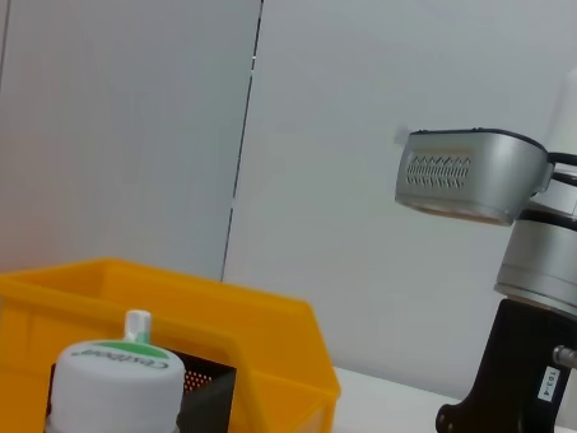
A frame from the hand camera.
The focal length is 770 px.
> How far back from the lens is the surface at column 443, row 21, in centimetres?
~86.3 cm
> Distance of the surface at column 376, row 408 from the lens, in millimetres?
~787 mm
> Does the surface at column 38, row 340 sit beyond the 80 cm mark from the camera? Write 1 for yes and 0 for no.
0
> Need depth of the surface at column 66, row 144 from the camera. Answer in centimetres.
~63.2 cm
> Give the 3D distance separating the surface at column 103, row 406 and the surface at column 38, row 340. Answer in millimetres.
~378 mm
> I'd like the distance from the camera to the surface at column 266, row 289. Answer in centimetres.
~95.5 cm
